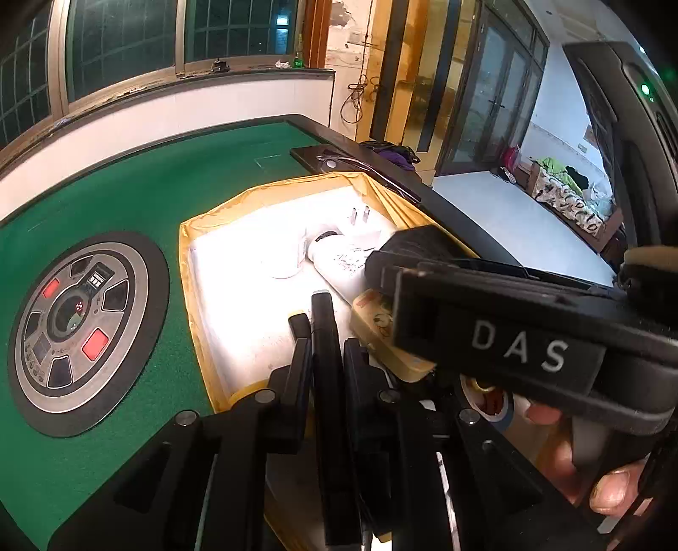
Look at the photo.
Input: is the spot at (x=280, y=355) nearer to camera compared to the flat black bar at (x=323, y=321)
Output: nope
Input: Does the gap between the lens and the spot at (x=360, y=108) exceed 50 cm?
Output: yep
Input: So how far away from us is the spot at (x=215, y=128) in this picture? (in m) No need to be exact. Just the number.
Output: 0.48
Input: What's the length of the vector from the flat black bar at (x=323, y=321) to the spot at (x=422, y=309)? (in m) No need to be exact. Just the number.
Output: 0.07
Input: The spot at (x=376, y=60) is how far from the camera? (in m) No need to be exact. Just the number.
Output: 1.07
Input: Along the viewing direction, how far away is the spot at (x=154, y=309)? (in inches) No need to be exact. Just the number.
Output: 7
